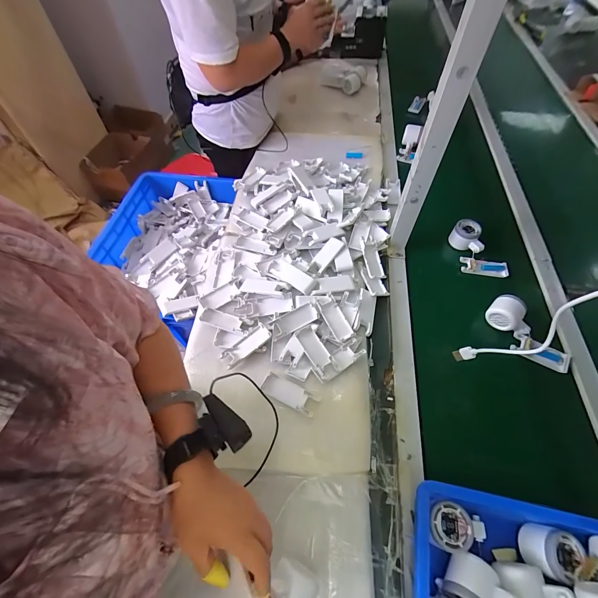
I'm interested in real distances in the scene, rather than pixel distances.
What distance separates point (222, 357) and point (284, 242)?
30.0 centimetres

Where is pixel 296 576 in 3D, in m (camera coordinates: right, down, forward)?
(-0.003, 0.344, 0.377)

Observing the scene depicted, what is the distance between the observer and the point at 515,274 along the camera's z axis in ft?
2.28

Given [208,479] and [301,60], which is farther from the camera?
[301,60]

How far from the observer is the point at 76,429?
22.9 cm

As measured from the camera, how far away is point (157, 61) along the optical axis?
85.1cm

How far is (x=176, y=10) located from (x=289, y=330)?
0.74 m

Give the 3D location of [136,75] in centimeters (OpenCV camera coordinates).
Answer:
(-48.5, -66.5, 90.8)

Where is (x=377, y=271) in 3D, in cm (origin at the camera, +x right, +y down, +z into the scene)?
(17.7, -6.2, 68.4)

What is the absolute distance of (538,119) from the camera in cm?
210.4

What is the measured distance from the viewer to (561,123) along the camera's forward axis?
200.9 centimetres

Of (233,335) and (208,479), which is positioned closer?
(208,479)

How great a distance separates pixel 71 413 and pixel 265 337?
37.9cm

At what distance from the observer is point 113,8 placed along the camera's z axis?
77.9 centimetres

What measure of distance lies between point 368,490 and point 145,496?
33.9 cm

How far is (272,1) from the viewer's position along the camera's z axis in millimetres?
773

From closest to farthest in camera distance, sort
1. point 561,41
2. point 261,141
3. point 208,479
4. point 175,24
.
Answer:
point 208,479 < point 175,24 < point 261,141 < point 561,41

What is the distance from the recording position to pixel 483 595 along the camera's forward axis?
372mm

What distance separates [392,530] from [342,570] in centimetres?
9.0

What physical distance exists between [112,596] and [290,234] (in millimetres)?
628

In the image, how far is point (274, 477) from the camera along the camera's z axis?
18.77 inches

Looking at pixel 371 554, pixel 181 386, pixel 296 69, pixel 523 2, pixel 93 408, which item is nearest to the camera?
pixel 93 408

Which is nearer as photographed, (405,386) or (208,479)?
(208,479)
